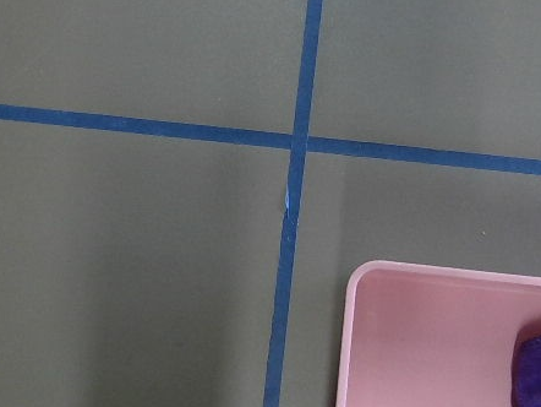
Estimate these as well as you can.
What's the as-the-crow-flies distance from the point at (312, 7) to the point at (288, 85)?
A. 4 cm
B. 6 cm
B

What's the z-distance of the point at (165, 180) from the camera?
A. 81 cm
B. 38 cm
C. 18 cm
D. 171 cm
B

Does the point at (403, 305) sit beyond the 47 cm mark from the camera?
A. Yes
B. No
B

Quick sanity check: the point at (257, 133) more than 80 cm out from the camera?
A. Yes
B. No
B

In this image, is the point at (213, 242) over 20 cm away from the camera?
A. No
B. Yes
B

